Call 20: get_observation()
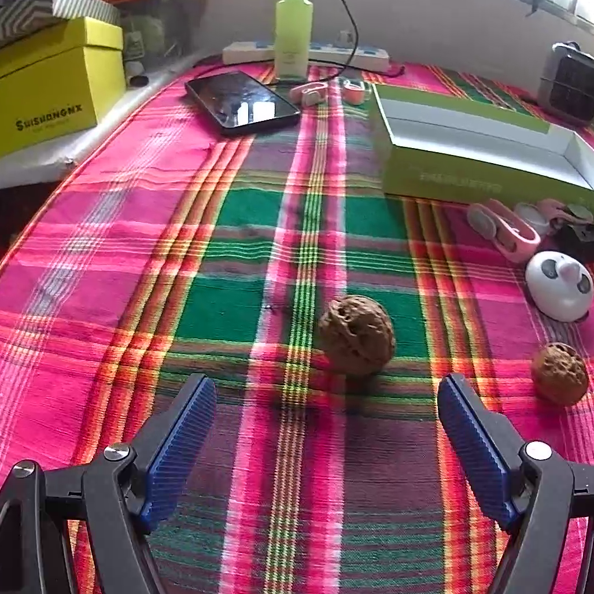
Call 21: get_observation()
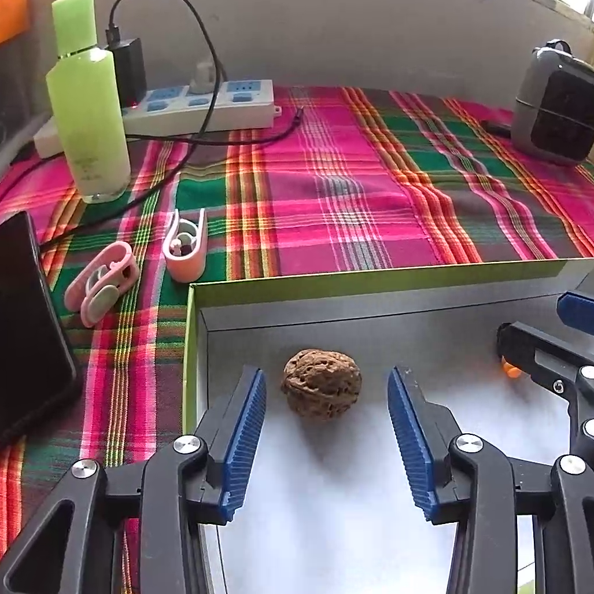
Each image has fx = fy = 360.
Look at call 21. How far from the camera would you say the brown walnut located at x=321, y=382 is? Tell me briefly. 12.7 cm, roughly.
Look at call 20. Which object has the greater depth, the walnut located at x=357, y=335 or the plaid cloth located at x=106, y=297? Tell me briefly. That's the plaid cloth.
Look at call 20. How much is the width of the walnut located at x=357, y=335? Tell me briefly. My estimate is 2.9 cm.
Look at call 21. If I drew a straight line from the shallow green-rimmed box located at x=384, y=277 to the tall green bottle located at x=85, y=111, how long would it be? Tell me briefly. roughly 20.9 cm
